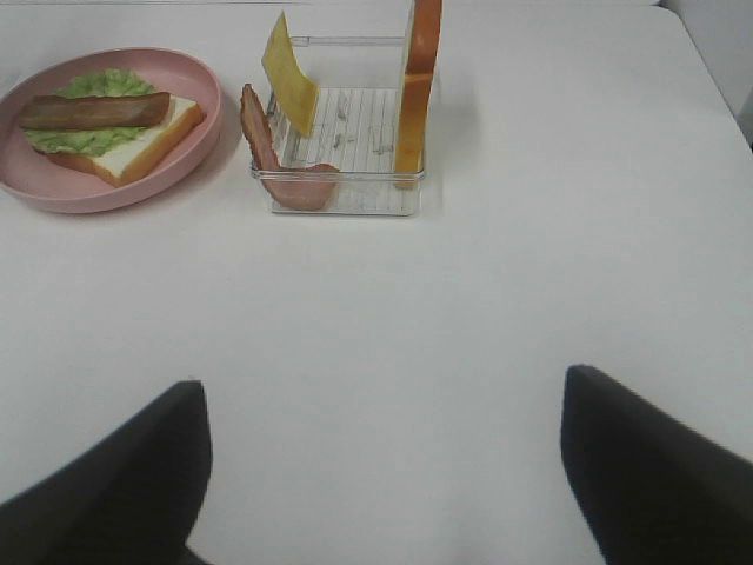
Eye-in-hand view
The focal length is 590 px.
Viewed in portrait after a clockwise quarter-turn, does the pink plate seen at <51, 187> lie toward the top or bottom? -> top
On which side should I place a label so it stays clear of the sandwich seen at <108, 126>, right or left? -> right
